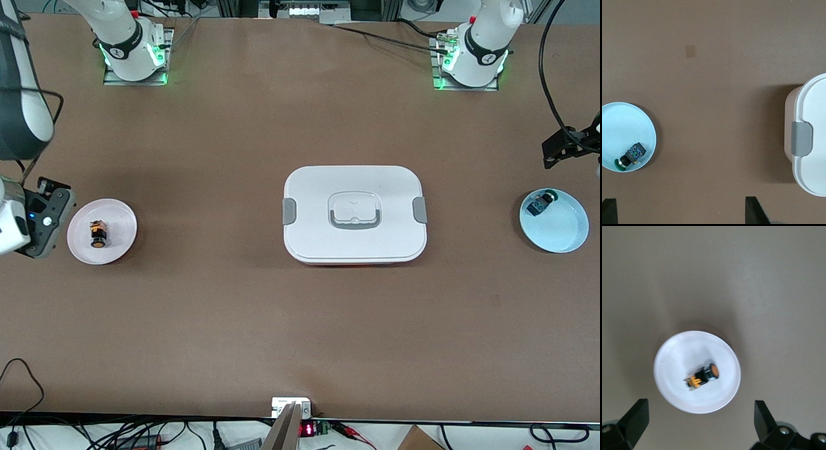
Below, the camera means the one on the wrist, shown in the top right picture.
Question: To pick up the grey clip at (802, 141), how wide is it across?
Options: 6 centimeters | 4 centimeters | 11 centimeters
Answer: 4 centimeters

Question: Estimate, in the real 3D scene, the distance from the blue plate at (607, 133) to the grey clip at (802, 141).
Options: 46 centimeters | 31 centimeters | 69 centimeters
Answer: 46 centimeters

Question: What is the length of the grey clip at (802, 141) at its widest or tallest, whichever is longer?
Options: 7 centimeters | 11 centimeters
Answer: 7 centimeters

